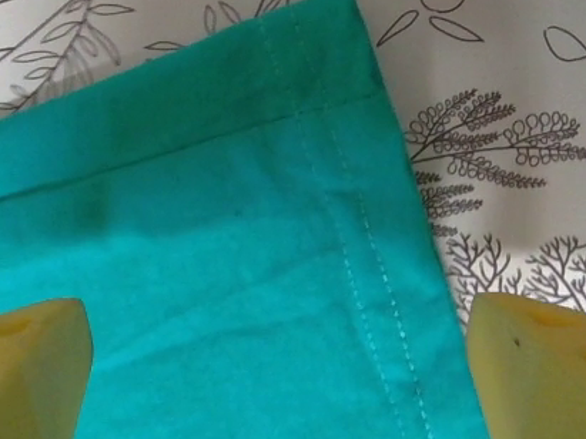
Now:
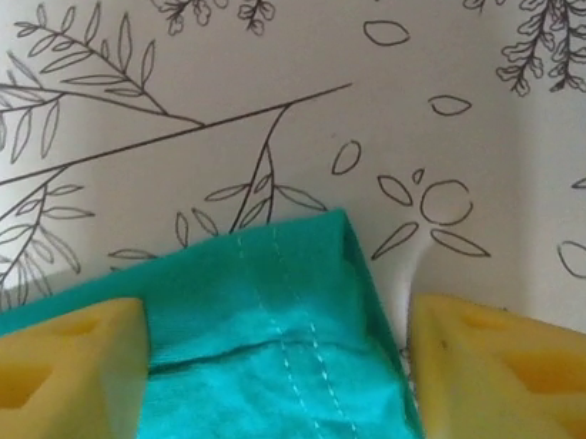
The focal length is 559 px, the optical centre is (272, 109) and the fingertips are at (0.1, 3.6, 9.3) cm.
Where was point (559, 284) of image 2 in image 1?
[546, 67]
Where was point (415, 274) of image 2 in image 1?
[416, 58]
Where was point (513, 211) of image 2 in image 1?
out of view
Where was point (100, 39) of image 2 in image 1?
out of view
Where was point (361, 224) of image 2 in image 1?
[368, 12]
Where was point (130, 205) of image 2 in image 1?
[165, 0]
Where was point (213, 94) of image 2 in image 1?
out of view
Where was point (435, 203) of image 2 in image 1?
out of view
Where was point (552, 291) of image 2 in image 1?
[539, 75]
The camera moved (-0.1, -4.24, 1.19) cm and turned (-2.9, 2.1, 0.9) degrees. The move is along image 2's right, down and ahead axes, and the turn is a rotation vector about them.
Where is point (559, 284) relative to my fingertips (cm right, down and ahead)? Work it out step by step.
In image 1: (546, 67)
Lens distortion: small
Without the rotation = (546, 67) rotated by (2.9, -2.1, -0.9) degrees = (521, 35)
Parallax in y = 35 − 284 = -249 px
Pixels from centre = 35 − 109 = -74 px
Depth = (focal length × move down − pixels from centre × move ahead) ÷ parallax = (559 × (-4.24) − (-74) × 1.19) ÷ (-249) = (-2370.16 − (-88.06)) ÷ (-249) = -2282.1 ÷ (-249) = 9.2 cm
Right of the camera = (x − centre x) × depth ÷ focal length = (559 − 272) × 9.2 ÷ 559 = 4.7 cm
Down from the camera = (y − centre y) × depth ÷ focal length = (284 − 109) × 9.2 ÷ 559 = 2.9 cm
From the fingertips = (right, down, depth) − fingertips = (4.7, 2.9, 9.2) − (0.1, 3.6, 9.3) = (4.6, -0.7, -0.1) cm
Between the fingers? maybe
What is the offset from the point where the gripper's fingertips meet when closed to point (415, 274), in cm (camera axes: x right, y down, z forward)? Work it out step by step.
In image 1: (416, 58)
Lens distortion: small
Without the rotation = (416, 58) rotated by (2.9, -2.1, -0.9) degrees = (394, 28)
Parallax in y = 28 − 274 = -246 px
Pixels from centre = 28 − 109 = -81 px
Depth = (focal length × move down − pixels from centre × move ahead) ÷ parallax = (559 × (-4.24) − (-81) × 1.19) ÷ (-246) = (-2370.16 − (-96.39)) ÷ (-246) = -2273.77 ÷ (-246) = 9.2 cm
Right of the camera = (x − centre x) × depth ÷ focal length = (415 − 272) × 9.2 ÷ 559 = 2.4 cm
Down from the camera = (y − centre y) × depth ÷ focal length = (274 − 109) × 9.2 ÷ 559 = 2.7 cm
From the fingertips = (right, down, depth) − fingertips = (2.4, 2.7, 9.2) − (0.1, 3.6, 9.3) = (2.3, -0.9, -0.1) cm
Between the fingers? maybe
